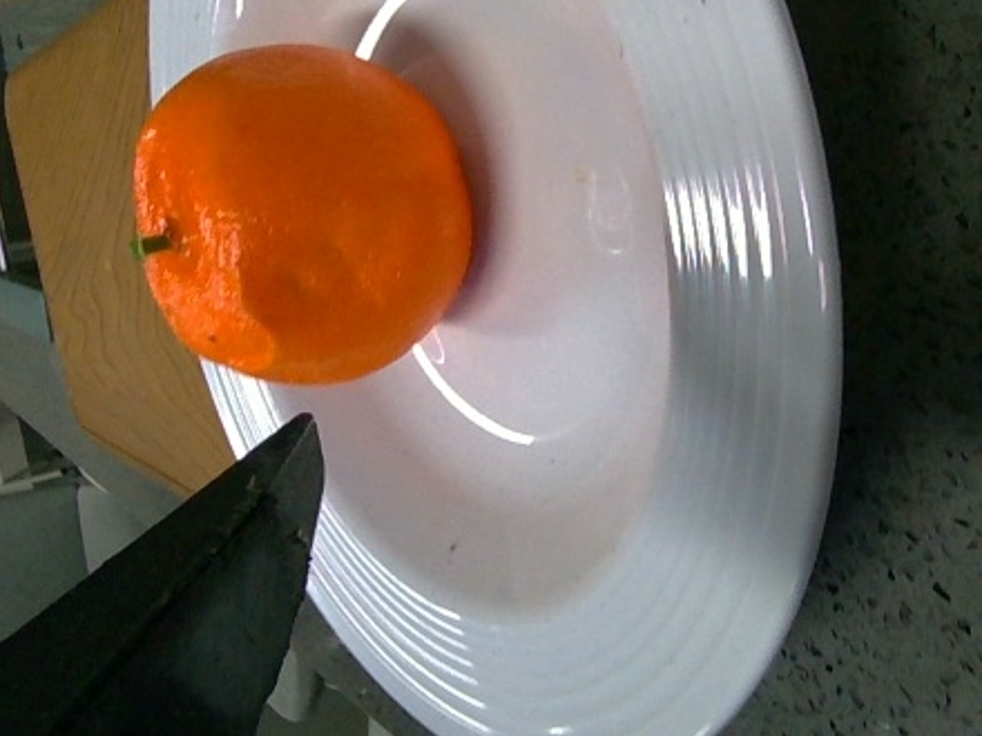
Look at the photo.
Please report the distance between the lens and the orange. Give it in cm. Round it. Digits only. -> 16
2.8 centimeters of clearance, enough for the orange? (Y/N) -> N
